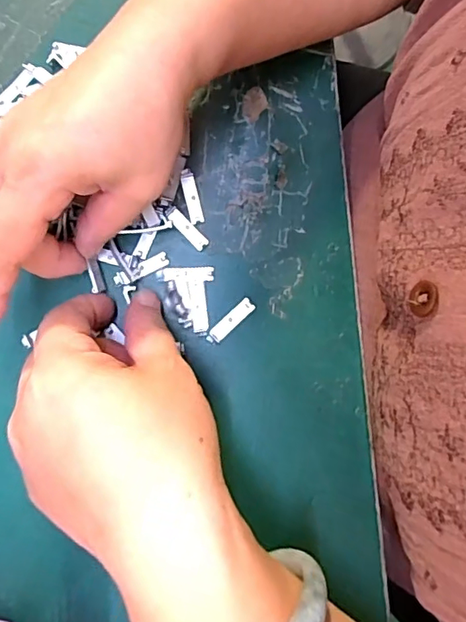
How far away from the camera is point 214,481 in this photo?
0.631ft

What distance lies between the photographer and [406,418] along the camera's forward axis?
0.630 feet

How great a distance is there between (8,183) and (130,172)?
0.152ft

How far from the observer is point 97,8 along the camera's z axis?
0.261 meters

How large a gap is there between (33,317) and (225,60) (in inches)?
6.29

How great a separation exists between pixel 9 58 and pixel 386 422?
0.268 m

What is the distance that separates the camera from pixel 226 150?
26.4 centimetres

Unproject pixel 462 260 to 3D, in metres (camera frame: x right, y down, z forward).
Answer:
(0.078, -0.020, 0.172)

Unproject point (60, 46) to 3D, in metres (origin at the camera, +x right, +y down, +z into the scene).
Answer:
(-0.099, -0.153, 0.257)

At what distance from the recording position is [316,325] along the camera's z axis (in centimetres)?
26.6

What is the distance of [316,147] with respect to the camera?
267 mm

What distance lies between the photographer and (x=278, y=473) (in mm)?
265

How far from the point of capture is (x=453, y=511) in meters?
0.174

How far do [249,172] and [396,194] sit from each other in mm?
87

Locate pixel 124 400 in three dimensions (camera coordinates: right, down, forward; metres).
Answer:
(-0.039, 0.028, 0.188)

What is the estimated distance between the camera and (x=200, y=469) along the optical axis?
190 mm

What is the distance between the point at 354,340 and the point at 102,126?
0.536 feet

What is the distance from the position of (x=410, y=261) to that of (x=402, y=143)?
0.055 metres
